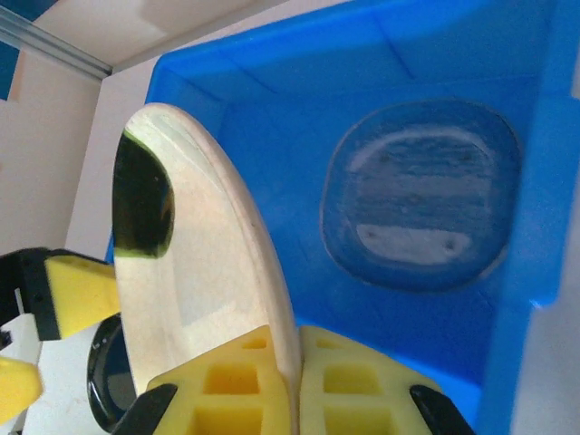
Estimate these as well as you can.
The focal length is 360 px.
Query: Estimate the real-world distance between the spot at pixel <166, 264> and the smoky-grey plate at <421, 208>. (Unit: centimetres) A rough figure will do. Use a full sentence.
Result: The direct distance between the spot at pixel <166, 264> and the smoky-grey plate at <421, 208> works out to 18 cm.
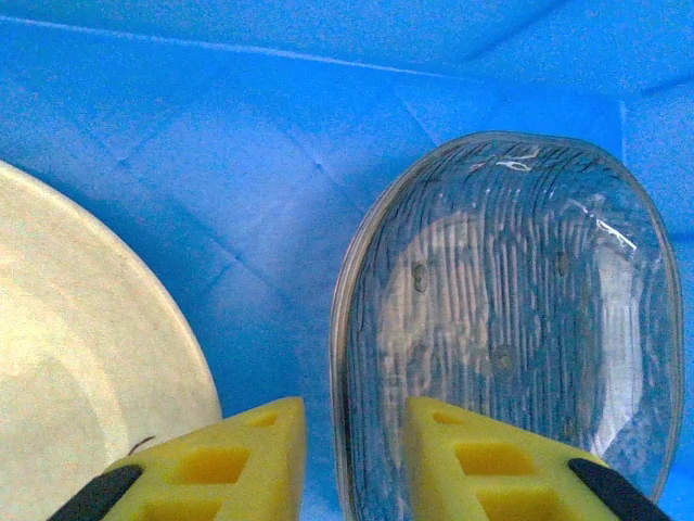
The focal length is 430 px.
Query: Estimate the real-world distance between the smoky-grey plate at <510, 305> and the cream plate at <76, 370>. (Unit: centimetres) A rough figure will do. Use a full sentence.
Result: The direct distance between the smoky-grey plate at <510, 305> and the cream plate at <76, 370> works out to 12 cm.
